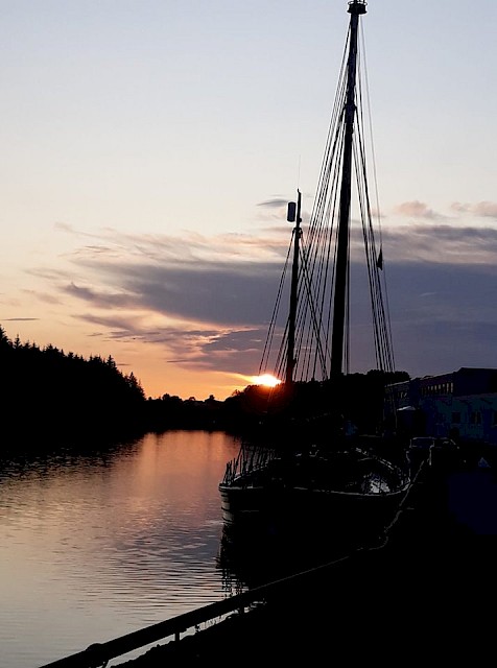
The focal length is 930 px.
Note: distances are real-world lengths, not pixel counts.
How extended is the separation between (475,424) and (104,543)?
3603cm

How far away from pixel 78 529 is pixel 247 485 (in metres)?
16.4

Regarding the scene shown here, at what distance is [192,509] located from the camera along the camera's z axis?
72375 mm

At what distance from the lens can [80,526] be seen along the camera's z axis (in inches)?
2314

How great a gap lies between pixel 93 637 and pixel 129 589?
788 cm

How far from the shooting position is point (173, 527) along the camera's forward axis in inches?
2373

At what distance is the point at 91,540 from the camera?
52.6 meters

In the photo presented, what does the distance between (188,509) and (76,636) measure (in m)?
42.1

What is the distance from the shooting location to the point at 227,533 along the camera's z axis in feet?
158

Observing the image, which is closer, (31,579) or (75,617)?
(75,617)

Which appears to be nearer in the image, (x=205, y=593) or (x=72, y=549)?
(x=205, y=593)

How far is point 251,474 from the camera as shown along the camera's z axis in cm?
4962

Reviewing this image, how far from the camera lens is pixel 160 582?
39.6m

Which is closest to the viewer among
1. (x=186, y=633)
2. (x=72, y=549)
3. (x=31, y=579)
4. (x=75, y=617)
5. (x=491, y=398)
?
(x=186, y=633)

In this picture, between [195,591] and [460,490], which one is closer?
[460,490]

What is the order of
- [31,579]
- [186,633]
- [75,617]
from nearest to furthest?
[186,633], [75,617], [31,579]

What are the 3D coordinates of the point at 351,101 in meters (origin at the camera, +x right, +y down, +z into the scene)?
(5.11, -11.53, 46.19)

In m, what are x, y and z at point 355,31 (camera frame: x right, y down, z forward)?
(5.35, -15.11, 46.50)

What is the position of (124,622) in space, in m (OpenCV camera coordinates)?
(-4.23, 9.88, 31.83)

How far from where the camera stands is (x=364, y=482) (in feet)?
143

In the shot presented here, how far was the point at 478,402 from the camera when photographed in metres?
74.6

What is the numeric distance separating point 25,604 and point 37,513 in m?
30.2

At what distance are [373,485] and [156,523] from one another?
24.2 meters
